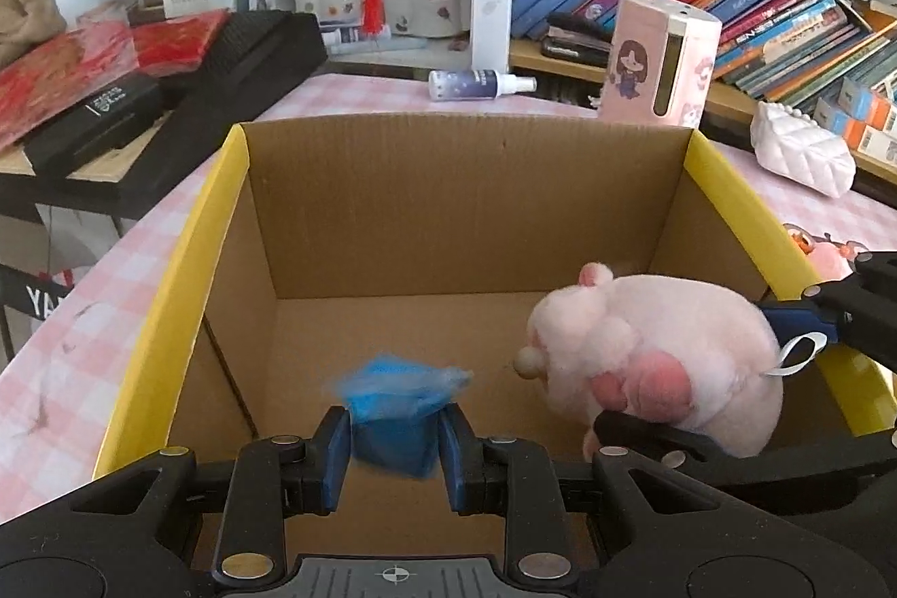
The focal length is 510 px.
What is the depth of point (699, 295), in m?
0.139
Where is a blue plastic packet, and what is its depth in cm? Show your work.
Position in the image: (394, 397)
Edge pixels: (372, 465), (411, 362)
Apparent span = √((411 − 372)² + (465 − 362)²) = 110 px
Real span ≈ 3.0 cm
Depth = focal length × real span / apparent span = 510 × 3.0 / 110 = 13.9 cm
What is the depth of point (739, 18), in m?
0.433
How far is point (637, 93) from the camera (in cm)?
31.5
